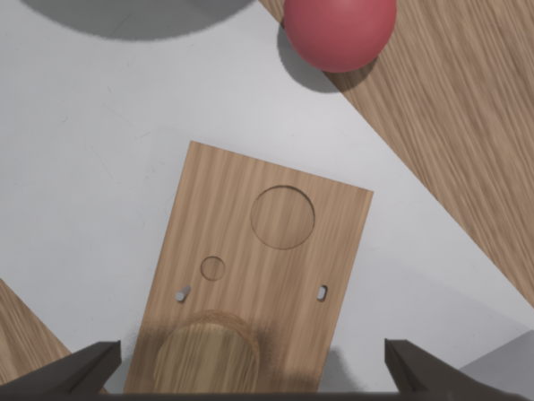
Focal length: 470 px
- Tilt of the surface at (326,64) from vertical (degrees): 10
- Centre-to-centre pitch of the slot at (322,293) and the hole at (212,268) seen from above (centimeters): 6.3
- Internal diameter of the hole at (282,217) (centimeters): 3.6
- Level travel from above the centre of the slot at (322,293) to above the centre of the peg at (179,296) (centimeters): 7.5
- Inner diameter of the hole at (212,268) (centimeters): 1.4
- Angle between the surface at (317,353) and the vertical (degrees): 90
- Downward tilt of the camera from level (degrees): 88
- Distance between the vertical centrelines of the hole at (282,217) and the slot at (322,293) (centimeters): 4.8
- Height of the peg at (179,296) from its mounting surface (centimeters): 2.0
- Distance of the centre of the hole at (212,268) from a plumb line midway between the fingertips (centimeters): 3.1
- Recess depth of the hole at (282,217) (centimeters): 0.6
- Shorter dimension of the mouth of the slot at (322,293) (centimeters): 0.5
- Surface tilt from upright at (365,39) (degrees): 40
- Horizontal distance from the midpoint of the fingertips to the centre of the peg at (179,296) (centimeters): 4.3
